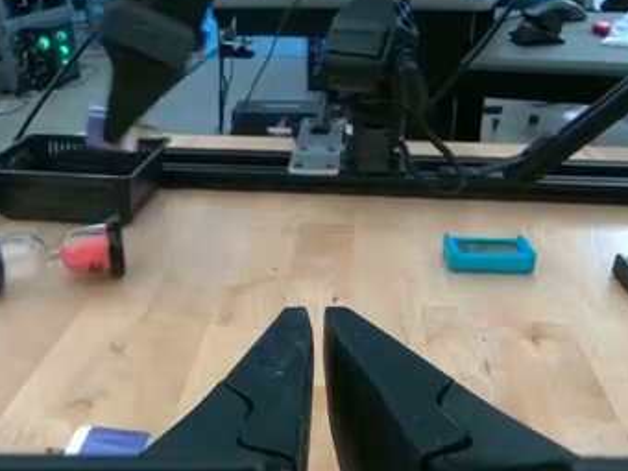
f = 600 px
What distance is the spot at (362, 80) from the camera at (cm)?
From where the picture was taken, the spot at (362, 80) is about 54.8 cm away.
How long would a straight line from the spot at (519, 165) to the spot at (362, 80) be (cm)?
The spot at (519, 165) and the spot at (362, 80) are 17.1 cm apart.
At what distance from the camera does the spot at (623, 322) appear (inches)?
The z-distance from the camera to the spot at (623, 322) is 16.2 in.
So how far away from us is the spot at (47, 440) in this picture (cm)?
Along the camera's viewing axis, the spot at (47, 440) is 29.7 cm out.
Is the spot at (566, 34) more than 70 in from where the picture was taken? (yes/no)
No
